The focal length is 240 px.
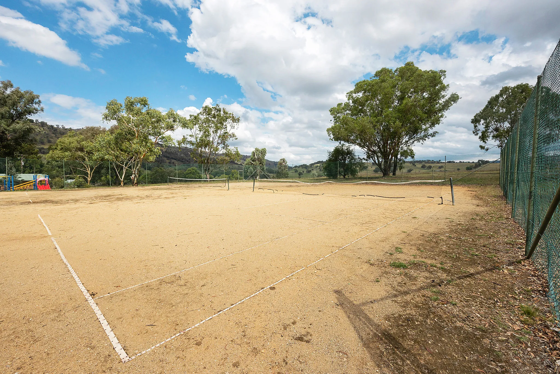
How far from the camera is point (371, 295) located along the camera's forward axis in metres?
2.96

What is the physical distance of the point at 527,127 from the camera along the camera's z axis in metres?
5.11

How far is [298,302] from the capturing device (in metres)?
2.84

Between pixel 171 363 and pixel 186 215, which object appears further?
pixel 186 215

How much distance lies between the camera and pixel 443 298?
9.40 feet

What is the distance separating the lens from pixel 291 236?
547cm

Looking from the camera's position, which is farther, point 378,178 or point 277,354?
point 378,178

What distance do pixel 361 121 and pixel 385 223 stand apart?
21266 mm

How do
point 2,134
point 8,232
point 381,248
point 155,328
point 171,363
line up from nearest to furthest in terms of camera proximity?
point 171,363
point 155,328
point 381,248
point 8,232
point 2,134

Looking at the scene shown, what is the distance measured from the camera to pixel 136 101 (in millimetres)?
23781

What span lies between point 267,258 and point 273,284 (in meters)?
0.94

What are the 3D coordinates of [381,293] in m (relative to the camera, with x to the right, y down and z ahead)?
(1.27, 1.33, 3.01)

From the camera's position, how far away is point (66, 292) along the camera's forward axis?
315cm

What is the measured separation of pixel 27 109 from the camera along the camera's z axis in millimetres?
25031

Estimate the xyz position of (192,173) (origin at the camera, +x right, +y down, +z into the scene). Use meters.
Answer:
(-11.59, -1.73, 31.84)

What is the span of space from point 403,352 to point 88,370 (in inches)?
103

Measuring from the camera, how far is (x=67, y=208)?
10000 mm

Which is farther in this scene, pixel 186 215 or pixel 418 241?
pixel 186 215

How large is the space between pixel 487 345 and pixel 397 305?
80cm

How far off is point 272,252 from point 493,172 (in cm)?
2781

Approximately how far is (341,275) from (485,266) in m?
2.29

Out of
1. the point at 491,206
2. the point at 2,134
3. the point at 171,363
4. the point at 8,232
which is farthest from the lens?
the point at 2,134

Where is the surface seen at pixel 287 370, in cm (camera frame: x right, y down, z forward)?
(6, 146, 190)
